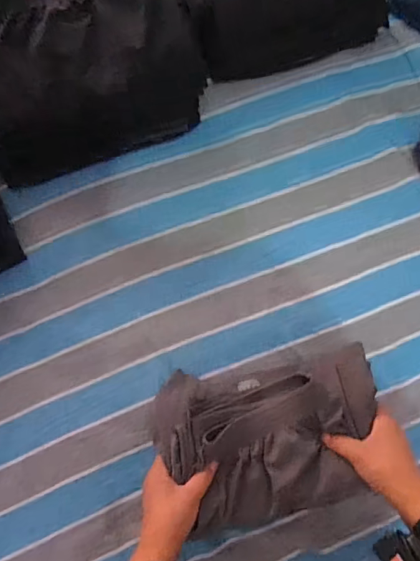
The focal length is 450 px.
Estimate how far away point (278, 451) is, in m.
0.528
